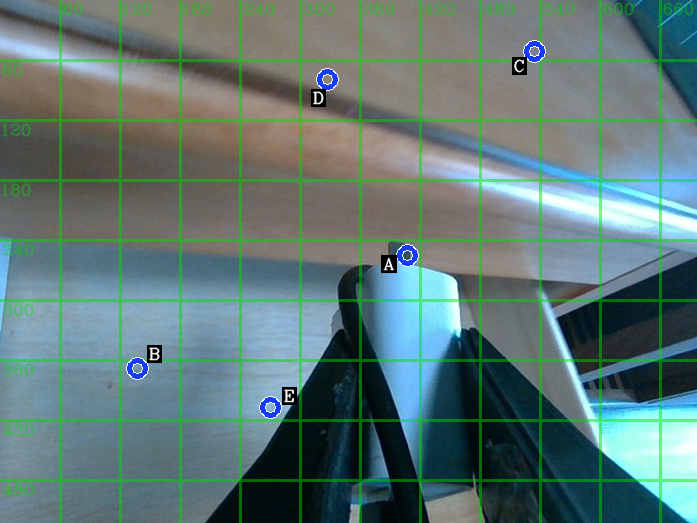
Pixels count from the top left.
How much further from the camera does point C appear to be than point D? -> approx. 100 mm
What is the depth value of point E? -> approx. 276 mm
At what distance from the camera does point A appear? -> approx. 107 mm
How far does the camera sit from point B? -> approx. 247 mm
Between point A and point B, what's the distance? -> approx. 196 mm
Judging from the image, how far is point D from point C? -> approx. 144 mm
